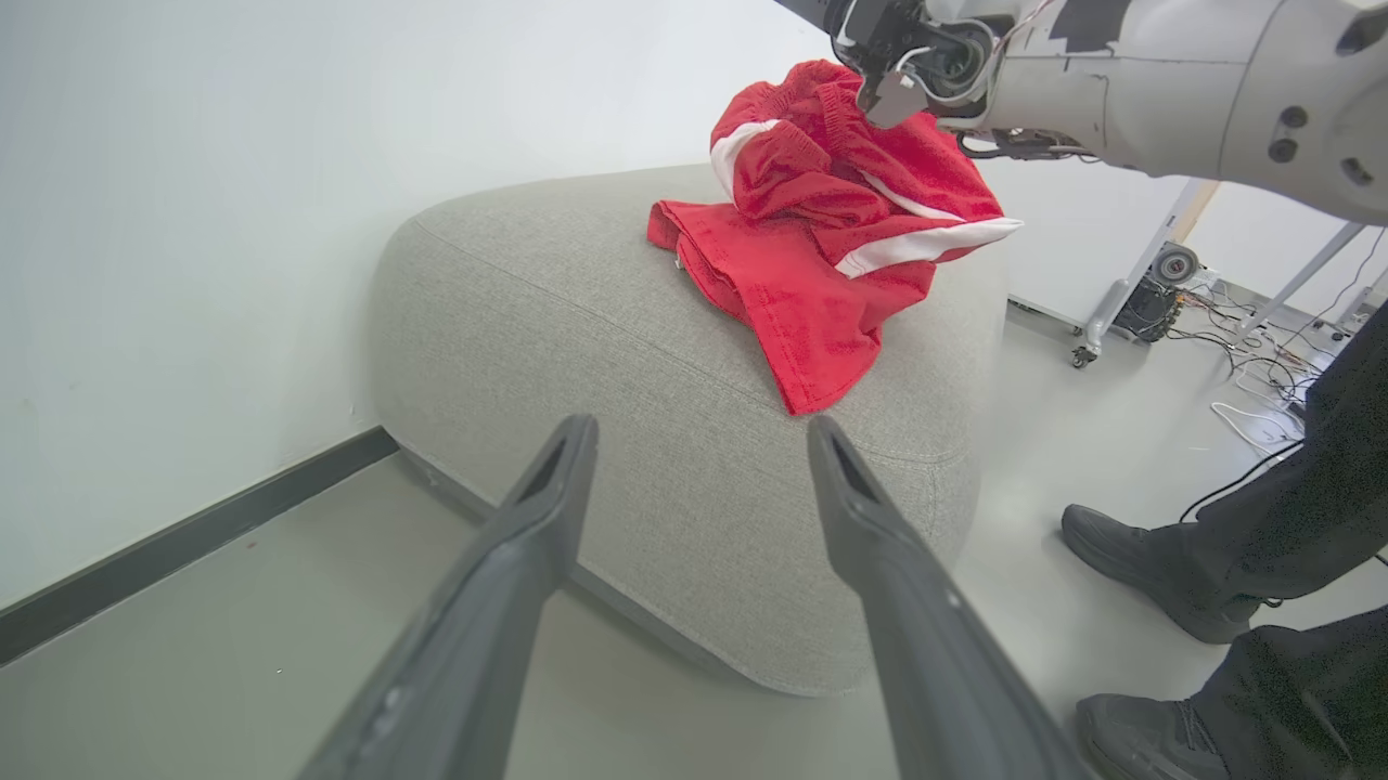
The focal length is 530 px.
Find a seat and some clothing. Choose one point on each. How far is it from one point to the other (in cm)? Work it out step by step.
Seat: pixel (565, 313), depth ≈ 41.3 cm
Clothing: pixel (825, 237), depth ≈ 40.7 cm
Offset across the image ≈ 21.1 cm
Depth offset = 41.3 − 40.7 = 0.6 cm
Total distance = √(offset across the image² + depth offset²) = √(21.1² + 0.6²) = 21.1 cm
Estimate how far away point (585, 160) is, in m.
0.74
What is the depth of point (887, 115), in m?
0.35
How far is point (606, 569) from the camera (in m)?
0.47
